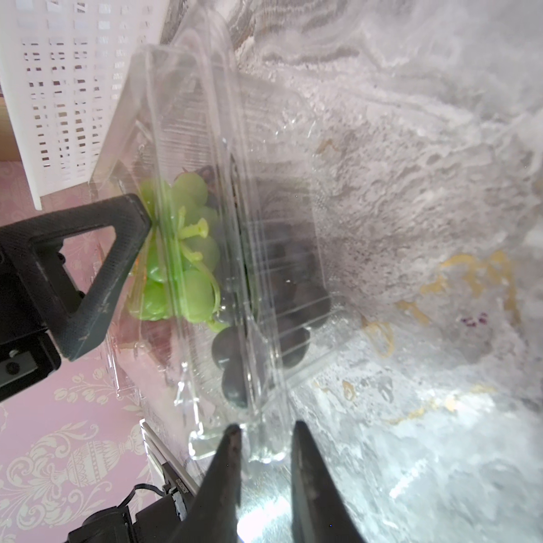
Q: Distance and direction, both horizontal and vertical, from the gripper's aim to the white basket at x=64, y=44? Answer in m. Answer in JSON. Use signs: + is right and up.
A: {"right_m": -0.126, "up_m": 0.119}
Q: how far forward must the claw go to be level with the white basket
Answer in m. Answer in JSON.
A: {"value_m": 0.164}
